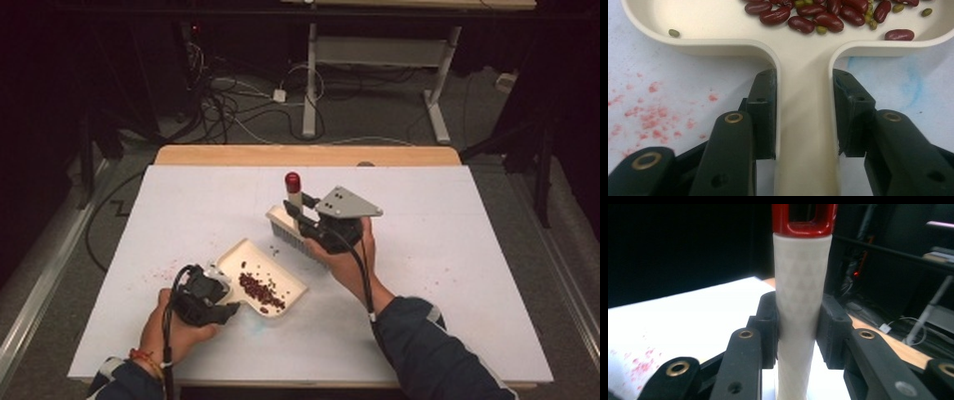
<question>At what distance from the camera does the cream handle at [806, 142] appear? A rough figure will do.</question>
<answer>Approximately 4 in.</answer>
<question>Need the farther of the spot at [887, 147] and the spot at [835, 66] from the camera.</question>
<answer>The spot at [835, 66].</answer>
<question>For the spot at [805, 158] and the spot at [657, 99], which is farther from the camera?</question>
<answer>The spot at [657, 99].</answer>
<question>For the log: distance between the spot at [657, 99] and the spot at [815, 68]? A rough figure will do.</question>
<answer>Approximately 3 in.</answer>
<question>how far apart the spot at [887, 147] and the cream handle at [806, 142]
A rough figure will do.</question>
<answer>Approximately 2 in.</answer>
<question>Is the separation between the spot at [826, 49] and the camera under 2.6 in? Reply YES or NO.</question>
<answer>NO.</answer>
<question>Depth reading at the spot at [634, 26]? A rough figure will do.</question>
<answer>Approximately 5 in.</answer>
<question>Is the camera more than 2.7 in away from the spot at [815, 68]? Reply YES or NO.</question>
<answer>YES.</answer>
